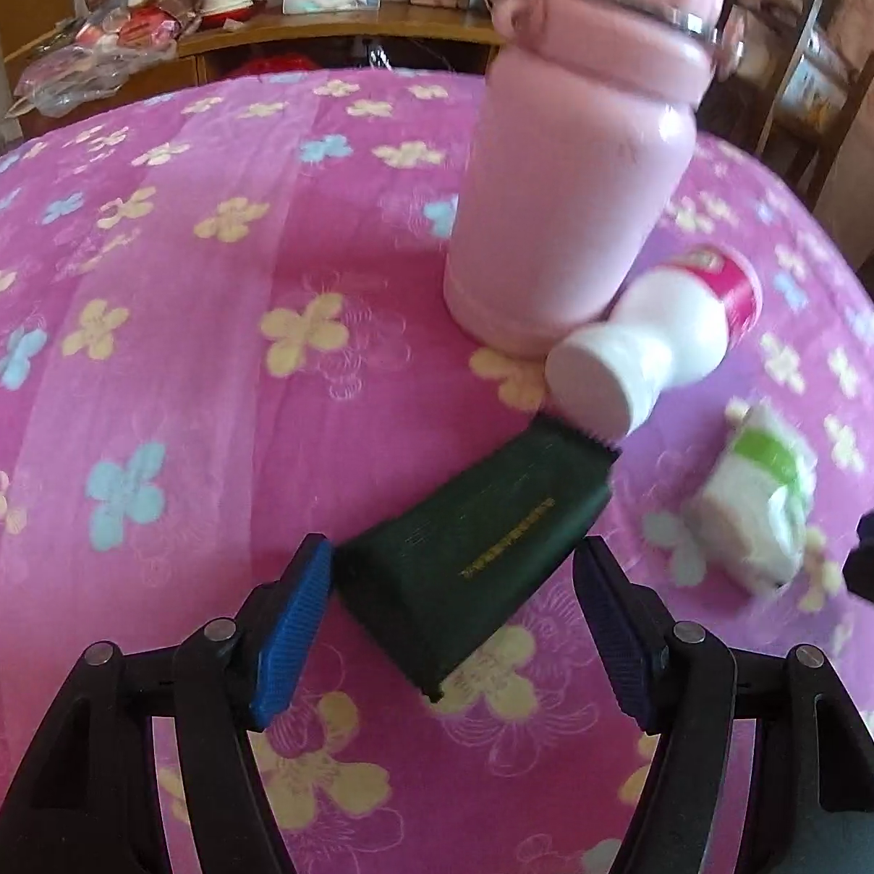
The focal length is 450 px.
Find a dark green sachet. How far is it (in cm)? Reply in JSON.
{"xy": [433, 579], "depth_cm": 10.4}
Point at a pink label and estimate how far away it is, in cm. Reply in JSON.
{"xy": [726, 272], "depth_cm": 15.0}
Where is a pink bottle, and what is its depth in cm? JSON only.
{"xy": [586, 138], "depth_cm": 9.2}
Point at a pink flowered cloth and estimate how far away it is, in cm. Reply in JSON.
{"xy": [171, 344], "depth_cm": 15.2}
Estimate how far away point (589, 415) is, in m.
0.146
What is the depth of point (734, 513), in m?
0.131
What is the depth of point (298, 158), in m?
0.226
